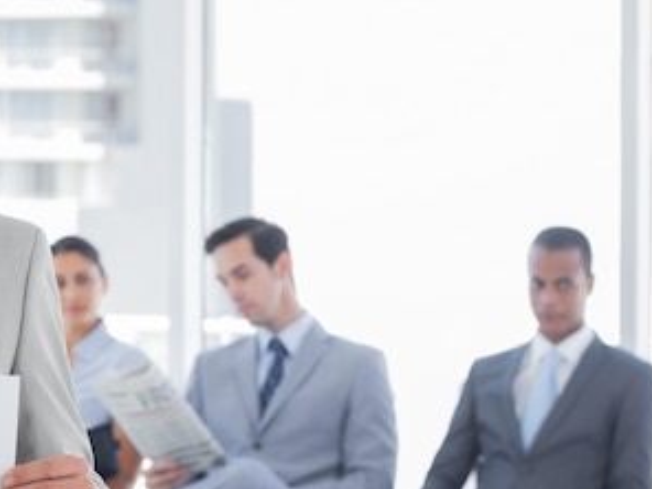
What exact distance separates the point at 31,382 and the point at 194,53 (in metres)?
5.21

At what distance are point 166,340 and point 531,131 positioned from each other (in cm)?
145

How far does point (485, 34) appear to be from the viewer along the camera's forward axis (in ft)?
22.5

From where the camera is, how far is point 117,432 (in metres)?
6.05

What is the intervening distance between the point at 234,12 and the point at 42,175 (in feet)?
2.93

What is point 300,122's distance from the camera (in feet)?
23.2

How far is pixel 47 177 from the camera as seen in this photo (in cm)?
732

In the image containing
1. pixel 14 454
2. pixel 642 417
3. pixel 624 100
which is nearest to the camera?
pixel 14 454

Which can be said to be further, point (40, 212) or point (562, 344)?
point (40, 212)

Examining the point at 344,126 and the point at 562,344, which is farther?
the point at 344,126

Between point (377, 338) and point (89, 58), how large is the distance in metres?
1.42

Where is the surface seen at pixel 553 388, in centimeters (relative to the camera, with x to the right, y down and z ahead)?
(63, 40, 577)

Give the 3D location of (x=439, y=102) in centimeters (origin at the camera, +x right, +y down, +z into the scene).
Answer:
(37, -47, 692)

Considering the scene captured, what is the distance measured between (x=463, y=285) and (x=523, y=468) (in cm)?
131

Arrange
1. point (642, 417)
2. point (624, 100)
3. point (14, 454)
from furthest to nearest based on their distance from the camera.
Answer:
point (624, 100), point (642, 417), point (14, 454)

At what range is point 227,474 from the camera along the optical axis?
555 centimetres

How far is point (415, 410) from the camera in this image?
22.6 ft

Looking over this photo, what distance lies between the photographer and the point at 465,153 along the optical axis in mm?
6883

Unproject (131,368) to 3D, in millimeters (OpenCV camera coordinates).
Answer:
(-522, 333, 5544)

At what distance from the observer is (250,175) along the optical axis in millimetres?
7160

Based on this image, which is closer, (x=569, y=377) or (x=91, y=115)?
(x=569, y=377)

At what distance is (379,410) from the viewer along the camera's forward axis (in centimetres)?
583

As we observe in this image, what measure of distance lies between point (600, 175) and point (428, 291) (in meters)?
0.69
